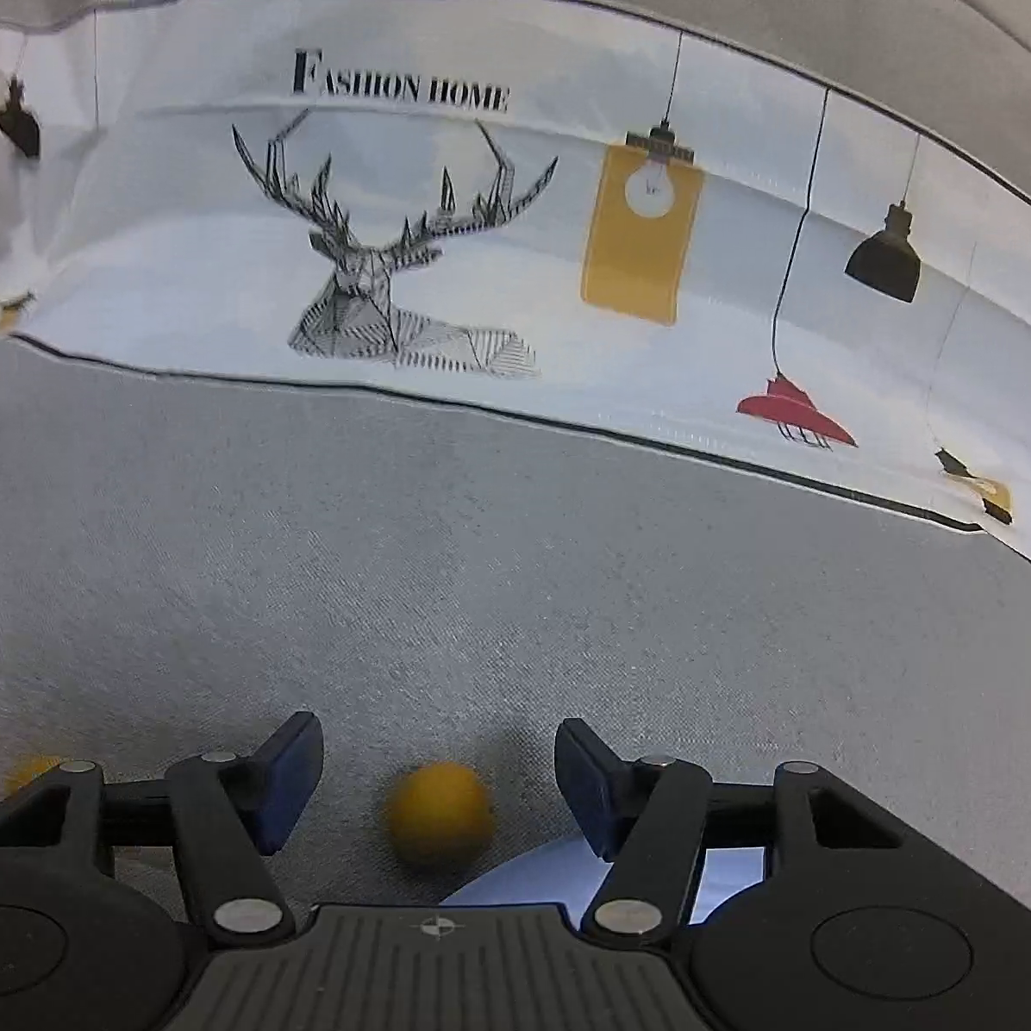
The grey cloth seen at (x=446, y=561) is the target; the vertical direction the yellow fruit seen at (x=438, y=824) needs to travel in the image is up.
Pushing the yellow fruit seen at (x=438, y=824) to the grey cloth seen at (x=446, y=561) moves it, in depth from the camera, farther
